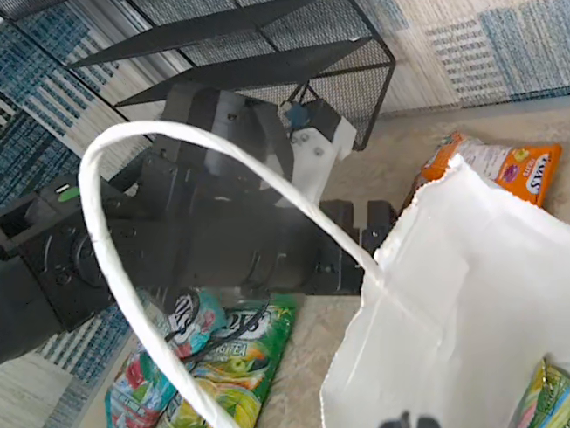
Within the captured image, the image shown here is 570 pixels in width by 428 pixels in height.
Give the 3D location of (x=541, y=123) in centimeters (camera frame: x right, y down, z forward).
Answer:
(27.1, -8.8, 57.6)

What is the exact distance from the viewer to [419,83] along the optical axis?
2.296 ft

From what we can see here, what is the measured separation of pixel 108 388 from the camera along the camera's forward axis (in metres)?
0.745

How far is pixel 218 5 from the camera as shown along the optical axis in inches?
29.57

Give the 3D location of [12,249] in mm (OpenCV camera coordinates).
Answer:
(-128, 13, 330)

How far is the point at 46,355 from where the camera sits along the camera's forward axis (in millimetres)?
847

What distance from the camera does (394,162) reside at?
695 mm

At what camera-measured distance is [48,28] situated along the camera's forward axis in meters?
0.830

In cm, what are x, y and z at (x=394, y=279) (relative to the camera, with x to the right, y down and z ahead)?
(4.9, 2.6, 25.7)

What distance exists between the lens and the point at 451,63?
2.127 feet

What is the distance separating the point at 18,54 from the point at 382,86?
467 mm

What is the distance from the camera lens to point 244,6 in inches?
28.79

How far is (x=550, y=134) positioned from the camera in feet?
1.840
